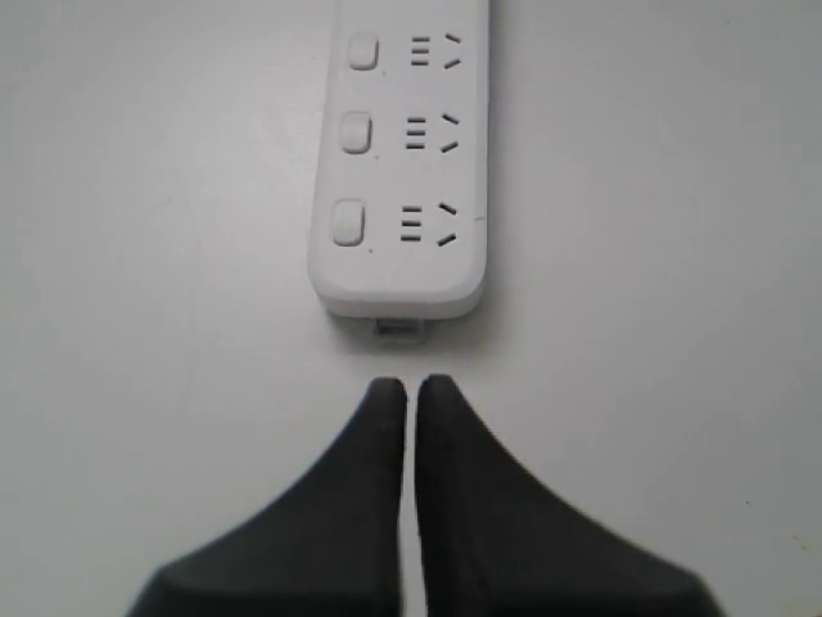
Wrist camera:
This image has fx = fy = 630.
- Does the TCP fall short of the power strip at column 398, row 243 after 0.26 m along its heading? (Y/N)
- N
